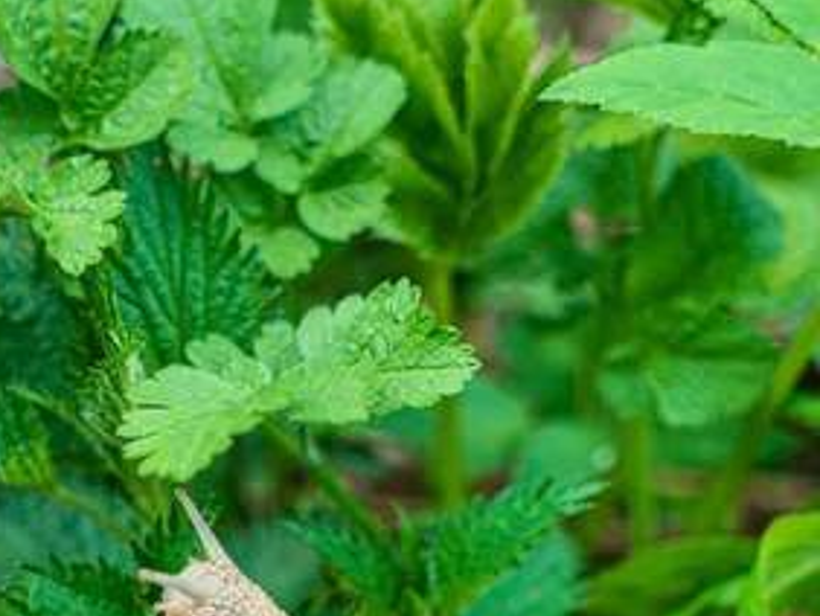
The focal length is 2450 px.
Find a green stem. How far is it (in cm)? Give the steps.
Location: (449, 408)
Edge pixels: (440, 262), (449, 509)
Apparent span = √((449 − 440)² + (509 − 262)²) = 247 px
Physical span ≈ 3.9 cm
Depth = focal length × physical span ÷ apparent span = 2450 × 3.9 ÷ 247 = 38.7 cm
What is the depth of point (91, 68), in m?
0.33
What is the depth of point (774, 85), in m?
0.31
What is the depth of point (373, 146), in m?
0.35
